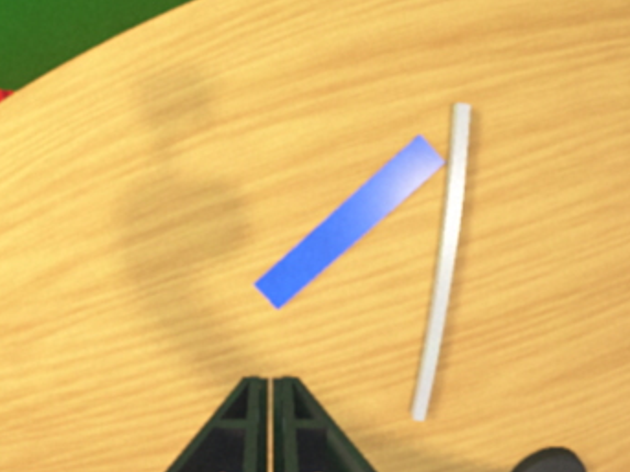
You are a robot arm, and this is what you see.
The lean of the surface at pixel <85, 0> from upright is 0 degrees.
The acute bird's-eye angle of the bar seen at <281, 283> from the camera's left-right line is 42 degrees.
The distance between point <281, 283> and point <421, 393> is 15.2 centimetres.
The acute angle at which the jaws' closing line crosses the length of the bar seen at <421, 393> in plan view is 86 degrees.
